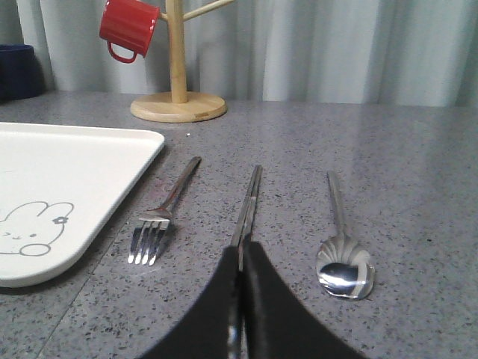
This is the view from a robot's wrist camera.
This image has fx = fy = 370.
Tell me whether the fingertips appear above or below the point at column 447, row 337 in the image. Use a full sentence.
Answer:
In the image, the fingertips are above the point at column 447, row 337.
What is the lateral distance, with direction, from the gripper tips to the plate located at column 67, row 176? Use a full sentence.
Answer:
The off-center distance of the plate from the gripper centerline is 17.0 centimetres left.
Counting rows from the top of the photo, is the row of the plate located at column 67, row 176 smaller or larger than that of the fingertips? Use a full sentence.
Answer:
The row number is smaller for the plate located at column 67, row 176.
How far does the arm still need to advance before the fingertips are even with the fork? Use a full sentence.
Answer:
The forward distance from the fingertips along the gripper's axis to the fork is 13.9 centimetres.
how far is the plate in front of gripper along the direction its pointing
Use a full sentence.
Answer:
For the fingertips to be even with the plate, the arm must advance 23.8 centimetres.
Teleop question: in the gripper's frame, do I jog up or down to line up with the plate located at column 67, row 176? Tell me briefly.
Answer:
Move down.
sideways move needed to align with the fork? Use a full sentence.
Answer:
Seen from the wrist camera, the fork is offset from the fingertips by 6.9 centimetres left.
